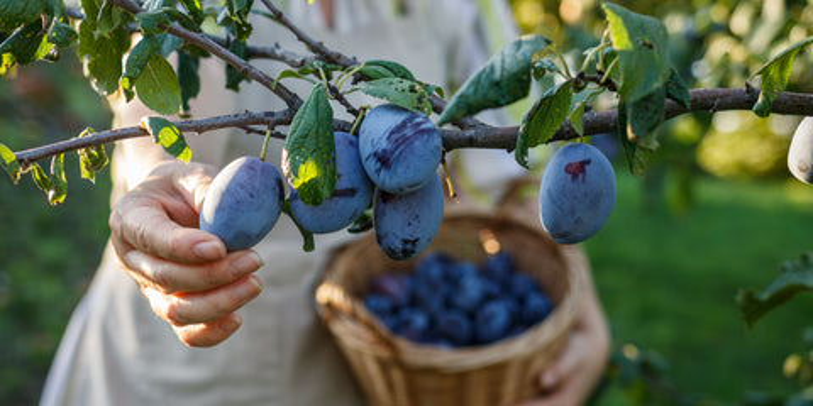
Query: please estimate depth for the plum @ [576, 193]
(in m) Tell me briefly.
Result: Close to 0.41 m.
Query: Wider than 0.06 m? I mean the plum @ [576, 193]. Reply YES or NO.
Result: NO
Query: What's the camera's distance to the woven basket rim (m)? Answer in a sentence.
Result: It's about 0.85 m away.
